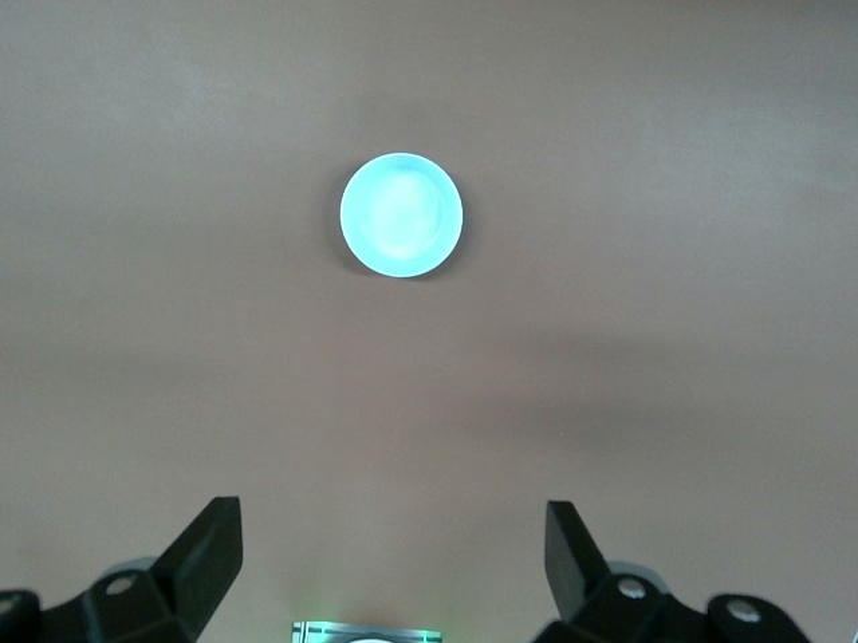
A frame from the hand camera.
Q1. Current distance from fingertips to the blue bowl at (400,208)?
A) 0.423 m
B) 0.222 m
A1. A)

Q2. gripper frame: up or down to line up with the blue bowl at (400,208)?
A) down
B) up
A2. B)

